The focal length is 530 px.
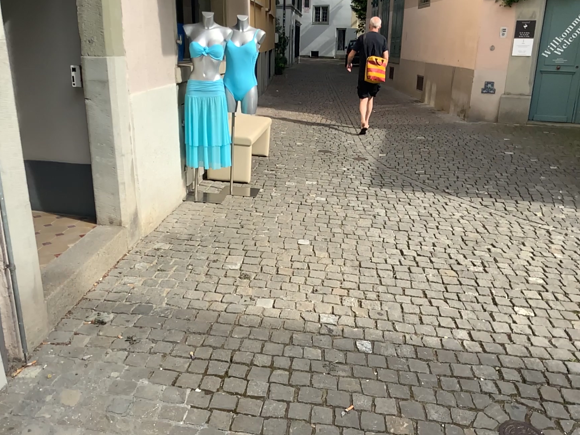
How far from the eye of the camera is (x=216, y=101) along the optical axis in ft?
14.8

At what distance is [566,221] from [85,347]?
432cm

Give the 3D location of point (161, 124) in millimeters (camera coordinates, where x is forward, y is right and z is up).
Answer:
(4041, -980, 708)

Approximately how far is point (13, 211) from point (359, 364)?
1675 mm

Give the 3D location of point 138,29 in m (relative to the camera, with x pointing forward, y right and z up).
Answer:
(3.55, -1.01, 1.26)

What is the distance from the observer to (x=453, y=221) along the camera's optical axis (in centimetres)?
467

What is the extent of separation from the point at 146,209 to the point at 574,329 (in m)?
2.82

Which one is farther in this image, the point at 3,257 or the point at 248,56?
the point at 248,56

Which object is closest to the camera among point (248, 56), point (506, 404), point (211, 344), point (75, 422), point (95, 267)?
point (75, 422)

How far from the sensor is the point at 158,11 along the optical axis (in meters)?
3.89

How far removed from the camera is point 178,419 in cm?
205

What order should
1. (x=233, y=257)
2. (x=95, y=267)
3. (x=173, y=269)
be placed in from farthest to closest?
1. (x=233, y=257)
2. (x=173, y=269)
3. (x=95, y=267)

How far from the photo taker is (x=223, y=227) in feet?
13.6

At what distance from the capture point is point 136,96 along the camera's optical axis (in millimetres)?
3568

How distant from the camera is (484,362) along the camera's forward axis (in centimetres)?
260

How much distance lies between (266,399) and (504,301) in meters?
1.74

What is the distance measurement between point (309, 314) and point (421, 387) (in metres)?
0.76

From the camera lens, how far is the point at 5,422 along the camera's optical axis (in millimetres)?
1960

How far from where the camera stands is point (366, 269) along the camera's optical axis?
3.57m

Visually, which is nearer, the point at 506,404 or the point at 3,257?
the point at 3,257

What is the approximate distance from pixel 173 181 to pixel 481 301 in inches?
100

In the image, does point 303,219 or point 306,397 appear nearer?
point 306,397

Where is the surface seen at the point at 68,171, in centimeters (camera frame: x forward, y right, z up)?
(366, -153, 31)
